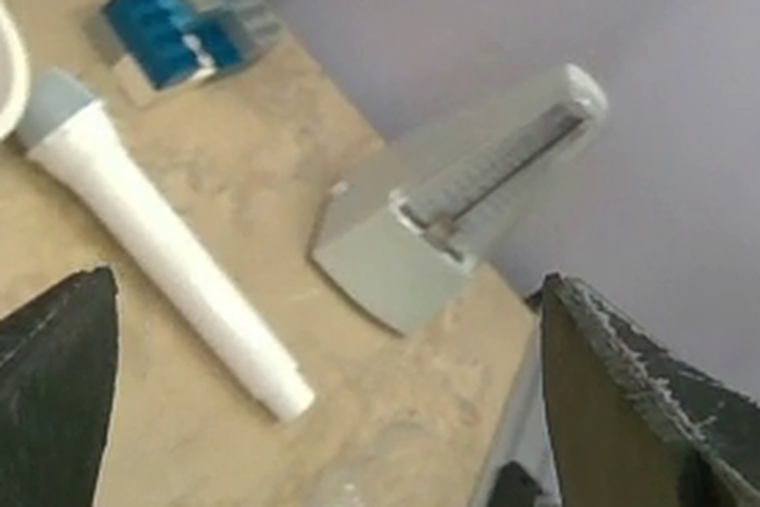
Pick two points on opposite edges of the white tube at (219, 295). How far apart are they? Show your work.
True size ≈ 20.3 cm
Opposite edges: (60, 125), (312, 394)
Size in pixels = √((312 − 60)² + (394 − 125)²) = 369 px
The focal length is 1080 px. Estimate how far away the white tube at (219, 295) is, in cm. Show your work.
Distance from the camera = focal length × true size / size in pixels = 1080 × 20.3 / 369 = 59.4 cm
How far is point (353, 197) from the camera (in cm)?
72.8
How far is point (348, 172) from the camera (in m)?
0.76
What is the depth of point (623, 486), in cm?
9.9
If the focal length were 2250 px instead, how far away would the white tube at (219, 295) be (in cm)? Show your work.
Distance from the camera = focal length × true size / size in pixels = 2250 × 20.3 / 369 = 123.8 cm
